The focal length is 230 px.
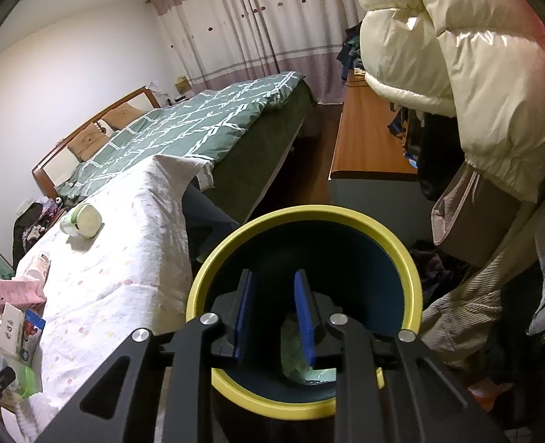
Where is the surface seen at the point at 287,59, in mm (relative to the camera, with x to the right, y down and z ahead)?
(187, -2014, 2257)

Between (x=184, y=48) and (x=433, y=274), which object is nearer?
(x=433, y=274)

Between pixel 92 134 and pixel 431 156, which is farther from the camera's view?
pixel 92 134

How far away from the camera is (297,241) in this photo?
293 millimetres

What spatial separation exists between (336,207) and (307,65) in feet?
9.036

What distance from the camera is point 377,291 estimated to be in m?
0.243

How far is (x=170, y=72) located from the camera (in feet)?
8.805

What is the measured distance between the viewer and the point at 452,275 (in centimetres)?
42.1

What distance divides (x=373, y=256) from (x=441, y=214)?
0.427ft

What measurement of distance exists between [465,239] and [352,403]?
265mm

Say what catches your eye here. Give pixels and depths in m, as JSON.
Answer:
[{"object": "bin", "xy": [414, 274], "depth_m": 0.174}]

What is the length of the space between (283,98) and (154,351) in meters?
1.545

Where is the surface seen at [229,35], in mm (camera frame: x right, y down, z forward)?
(-569, -2464, 2161)

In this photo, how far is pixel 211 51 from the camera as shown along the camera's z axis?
2.382 metres

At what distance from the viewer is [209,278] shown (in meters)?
0.244

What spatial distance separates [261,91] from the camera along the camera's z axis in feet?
4.487

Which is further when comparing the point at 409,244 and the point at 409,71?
the point at 409,244

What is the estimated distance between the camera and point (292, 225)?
0.283 metres
